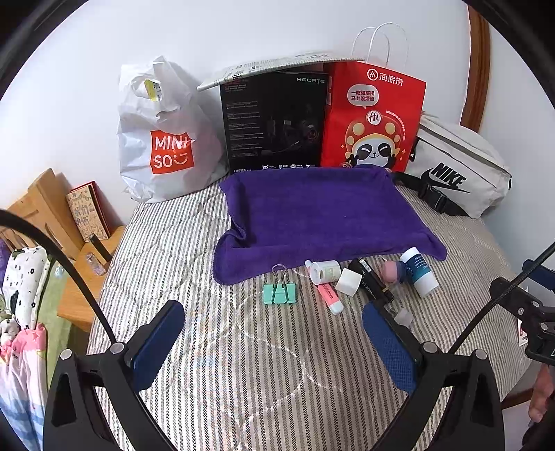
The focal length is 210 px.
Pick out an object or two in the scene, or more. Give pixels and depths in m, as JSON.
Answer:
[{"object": "black box", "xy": [273, 121], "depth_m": 0.382}, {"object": "white plastic bag", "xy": [166, 138], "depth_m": 0.312}]

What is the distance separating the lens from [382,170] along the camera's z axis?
418mm

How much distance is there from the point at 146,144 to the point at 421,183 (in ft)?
2.016

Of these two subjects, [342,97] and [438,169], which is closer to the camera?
[342,97]

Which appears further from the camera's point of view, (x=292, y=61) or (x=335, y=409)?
(x=292, y=61)

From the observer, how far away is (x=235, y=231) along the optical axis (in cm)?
31.0

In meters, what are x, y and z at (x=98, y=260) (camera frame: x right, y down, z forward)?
(-0.535, 0.059, 0.482)

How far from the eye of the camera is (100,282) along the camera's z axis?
1.580 feet

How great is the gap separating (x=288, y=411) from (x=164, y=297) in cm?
22.6

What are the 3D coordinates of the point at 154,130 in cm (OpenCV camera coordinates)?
(-21.4, -19.7, 30.0)

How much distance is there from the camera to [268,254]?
0.931 ft

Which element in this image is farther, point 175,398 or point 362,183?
point 362,183

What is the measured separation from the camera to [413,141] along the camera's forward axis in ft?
1.299

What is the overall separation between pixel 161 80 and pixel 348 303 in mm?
439

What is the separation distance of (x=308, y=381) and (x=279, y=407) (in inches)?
1.78

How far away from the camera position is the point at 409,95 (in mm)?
313

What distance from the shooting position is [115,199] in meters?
0.566

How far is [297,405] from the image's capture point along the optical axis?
7.13 inches
